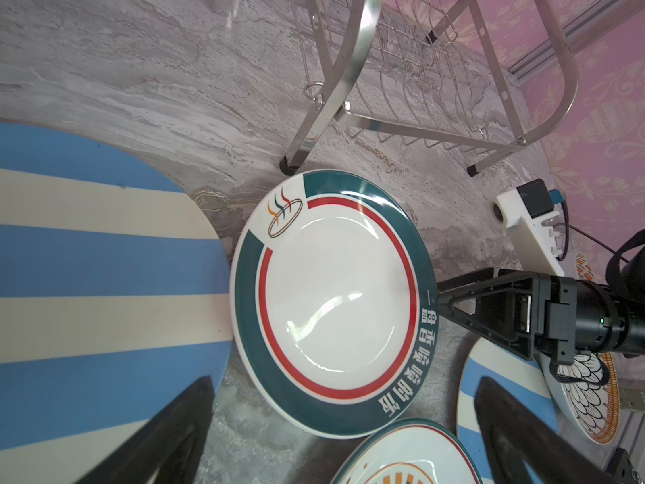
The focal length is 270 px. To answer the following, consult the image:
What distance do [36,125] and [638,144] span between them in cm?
89.3

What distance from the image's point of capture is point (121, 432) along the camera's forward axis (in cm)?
15.7

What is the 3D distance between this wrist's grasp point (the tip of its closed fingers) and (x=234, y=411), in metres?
0.124

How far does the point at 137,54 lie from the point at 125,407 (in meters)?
0.225

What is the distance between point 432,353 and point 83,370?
0.249m

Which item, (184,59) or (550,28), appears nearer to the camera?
(184,59)

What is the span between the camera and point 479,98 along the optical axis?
0.493 meters

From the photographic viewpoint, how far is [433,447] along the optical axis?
9.15 inches

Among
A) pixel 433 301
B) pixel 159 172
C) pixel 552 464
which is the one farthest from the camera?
pixel 433 301

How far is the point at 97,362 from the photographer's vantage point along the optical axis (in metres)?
0.158

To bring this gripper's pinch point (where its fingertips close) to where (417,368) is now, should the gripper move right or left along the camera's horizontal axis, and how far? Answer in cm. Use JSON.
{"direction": "right", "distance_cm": 7.9}

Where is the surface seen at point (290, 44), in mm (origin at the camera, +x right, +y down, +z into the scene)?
(-33, -198, 291)

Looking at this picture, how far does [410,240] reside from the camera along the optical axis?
27.9 cm

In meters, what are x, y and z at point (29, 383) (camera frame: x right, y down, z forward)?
(-0.142, 0.065, 0.146)

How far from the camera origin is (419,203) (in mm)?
331

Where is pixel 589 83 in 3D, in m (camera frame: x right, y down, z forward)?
(0.602, -0.333, 0.556)

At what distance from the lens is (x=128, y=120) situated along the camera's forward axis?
20.0 cm

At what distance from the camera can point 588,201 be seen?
0.580m

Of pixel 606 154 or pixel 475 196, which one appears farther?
pixel 606 154

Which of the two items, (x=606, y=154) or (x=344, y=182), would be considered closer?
(x=344, y=182)

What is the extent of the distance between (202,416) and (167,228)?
0.129m

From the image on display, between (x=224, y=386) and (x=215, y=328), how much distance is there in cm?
3.7

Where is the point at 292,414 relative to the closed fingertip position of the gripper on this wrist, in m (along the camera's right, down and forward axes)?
(-0.026, 0.054, 0.084)

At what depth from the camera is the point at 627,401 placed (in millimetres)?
457

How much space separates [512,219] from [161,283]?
0.937ft

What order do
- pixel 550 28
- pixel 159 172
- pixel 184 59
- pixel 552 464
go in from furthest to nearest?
pixel 550 28
pixel 184 59
pixel 159 172
pixel 552 464

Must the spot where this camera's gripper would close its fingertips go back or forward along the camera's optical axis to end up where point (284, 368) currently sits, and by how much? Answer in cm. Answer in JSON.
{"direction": "forward", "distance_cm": 9.9}
